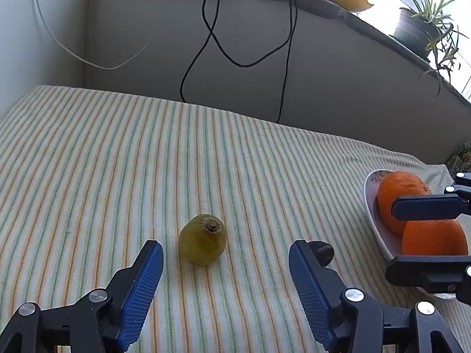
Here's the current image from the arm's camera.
For the plum to get to the green-brown kiwi, it must be dragged across the image to the left.
To get to the spot where the plate at (372, 193) is, the plum at (322, 250) should go, by the camera's axes, 3.3 inches to the right, 1.5 inches up and 2.5 inches forward.
camera-frame move from the striped cloth at (106, 172) to the plum at (322, 250): 6.7 inches to the right, 2.3 inches down and 0.7 inches back
toward the green-brown kiwi, the camera-relative depth direction for the plate at (372, 193): closer
The answer for where the green-brown kiwi is vertically in the image relative to the striped cloth at (106, 172) is down.
